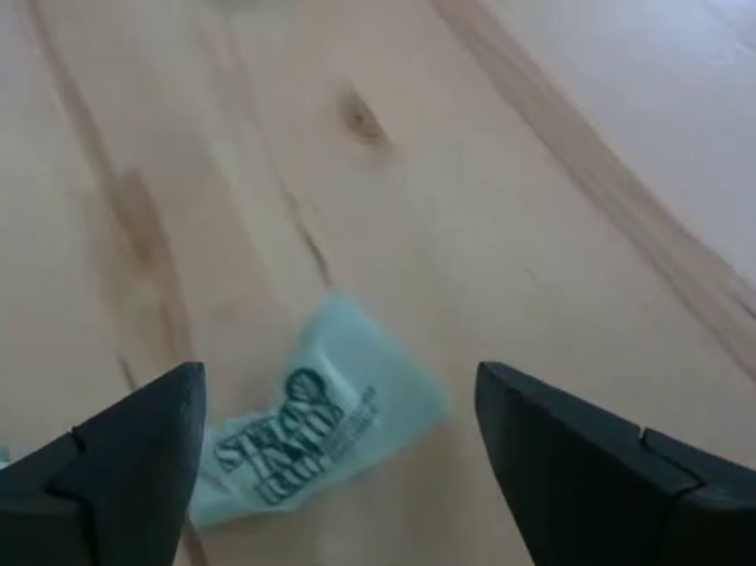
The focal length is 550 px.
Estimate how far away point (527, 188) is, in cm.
13.3
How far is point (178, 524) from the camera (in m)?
0.09
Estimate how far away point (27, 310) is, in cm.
14.7
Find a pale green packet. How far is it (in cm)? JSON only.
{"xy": [359, 402], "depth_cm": 10.9}
